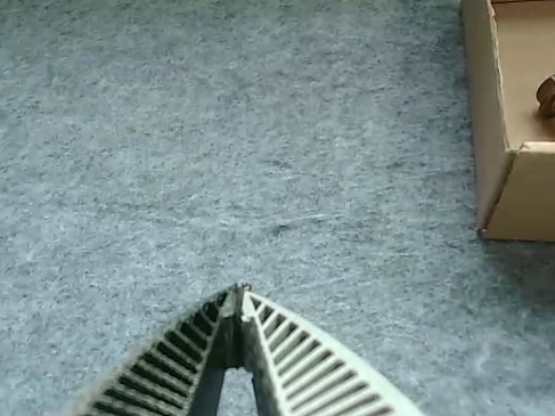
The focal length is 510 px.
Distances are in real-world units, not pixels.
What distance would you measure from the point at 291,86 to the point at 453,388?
166 mm

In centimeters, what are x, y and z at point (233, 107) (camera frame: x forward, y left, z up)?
(26.9, 2.3, 5.2)

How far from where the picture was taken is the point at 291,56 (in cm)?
28.3

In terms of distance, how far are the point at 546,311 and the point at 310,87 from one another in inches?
5.98

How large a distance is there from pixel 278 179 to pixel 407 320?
3.41 inches

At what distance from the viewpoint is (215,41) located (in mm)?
302

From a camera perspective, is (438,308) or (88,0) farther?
(88,0)

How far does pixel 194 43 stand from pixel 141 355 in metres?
0.241

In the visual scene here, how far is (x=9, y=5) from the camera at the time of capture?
14.33 inches

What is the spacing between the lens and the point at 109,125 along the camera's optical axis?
0.277 meters

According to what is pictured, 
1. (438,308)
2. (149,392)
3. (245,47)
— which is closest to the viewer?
(149,392)

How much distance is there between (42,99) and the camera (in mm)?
299

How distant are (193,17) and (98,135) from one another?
0.327ft

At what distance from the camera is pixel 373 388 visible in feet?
0.303

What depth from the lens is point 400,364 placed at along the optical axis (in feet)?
0.594

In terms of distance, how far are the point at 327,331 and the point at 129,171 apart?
0.425 feet

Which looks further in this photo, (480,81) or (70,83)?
(70,83)

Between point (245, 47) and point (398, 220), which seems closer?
point (398, 220)

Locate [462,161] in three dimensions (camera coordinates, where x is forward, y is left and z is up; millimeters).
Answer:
(226, -80, 20)

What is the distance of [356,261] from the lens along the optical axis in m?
0.206

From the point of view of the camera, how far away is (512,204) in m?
0.180

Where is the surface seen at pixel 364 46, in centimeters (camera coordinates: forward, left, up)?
(27.9, -4.6, 8.7)

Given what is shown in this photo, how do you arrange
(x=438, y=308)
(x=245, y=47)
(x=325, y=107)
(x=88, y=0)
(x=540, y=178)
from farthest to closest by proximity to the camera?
(x=88, y=0) → (x=245, y=47) → (x=325, y=107) → (x=438, y=308) → (x=540, y=178)
